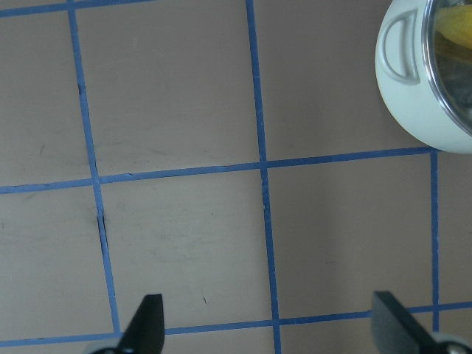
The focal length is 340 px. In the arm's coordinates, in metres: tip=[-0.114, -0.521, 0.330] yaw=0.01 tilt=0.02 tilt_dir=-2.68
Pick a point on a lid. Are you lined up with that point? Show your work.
Lid: pixel (448, 18)
Spot straight below the gripper: (250, 192)
Gap right in the picture ≈ 0.223 m
Gap up in the picture ≈ 0.209 m
Picture right, in the arm's axes = (cos(yaw), sin(yaw)) = (cos(0.01), sin(0.01)) = (1.000, 0.010)
Picture up, in the arm's axes = (-sin(yaw), cos(yaw)) = (-0.010, 1.000)
Move = gap right × picture right + gap up × picture up = 0.223 × (1.000, 0.010) + 0.209 × (-0.010, 1.000) = (0.221, 0.211) m
Goal = tip + move = (-0.114, -0.521) + (0.221, 0.211) = (0.107, -0.310) m
Distance to move = √(0.221² + 0.211²) = 0.306 m
Lined up (within 0.02 m)? 0.306 ≥ 0.02, so no
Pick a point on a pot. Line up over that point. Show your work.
Pot: pixel (423, 62)
Spot straight below the gripper: (250, 192)
Gap right in the picture ≈ 0.172 m
Gap up in the picture ≈ 0.149 m
Picture right, in the arm's axes = (cos(yaw), sin(yaw)) = (cos(0.01), sin(0.01)) = (1.000, 0.010)
Picture up, in the arm's axes = (-sin(yaw), cos(yaw)) = (-0.010, 1.000)
Move = gap right × picture right + gap up × picture up = 0.172 × (1.000, 0.010) + 0.149 × (-0.010, 1.000) = (0.171, 0.151) m
Goal = tip + move = (-0.114, -0.521) + (0.171, 0.151) = (0.057, -0.370) m
Distance to move = √(0.171² + 0.151²) = 0.228 m
Lined up before moving (within 0.02 m)? 0.228 ≥ 0.02, so no
